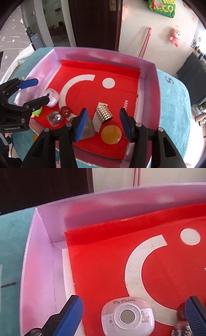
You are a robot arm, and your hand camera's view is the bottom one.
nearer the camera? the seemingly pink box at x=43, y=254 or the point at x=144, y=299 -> the point at x=144, y=299
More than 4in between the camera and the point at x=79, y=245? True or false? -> true
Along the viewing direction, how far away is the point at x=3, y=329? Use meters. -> 0.171m
